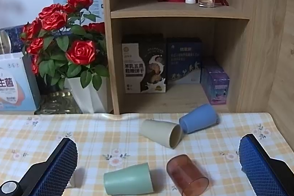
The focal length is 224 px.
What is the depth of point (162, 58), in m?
0.883
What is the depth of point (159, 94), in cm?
94.3
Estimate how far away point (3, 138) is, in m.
0.615
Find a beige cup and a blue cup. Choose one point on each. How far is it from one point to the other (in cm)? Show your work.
Beige cup: at (162, 133), depth ≈ 60.0 cm
Blue cup: at (198, 118), depth ≈ 66.2 cm
Offset across the image ≈ 11.7 cm
Depth offset = 66.2 − 60.0 = 6.2 cm
Distance = √(offset across the image² + depth offset²) = √(11.7² + 6.2²) = 13.2 cm
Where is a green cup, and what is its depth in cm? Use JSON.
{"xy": [128, 180], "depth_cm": 44.9}
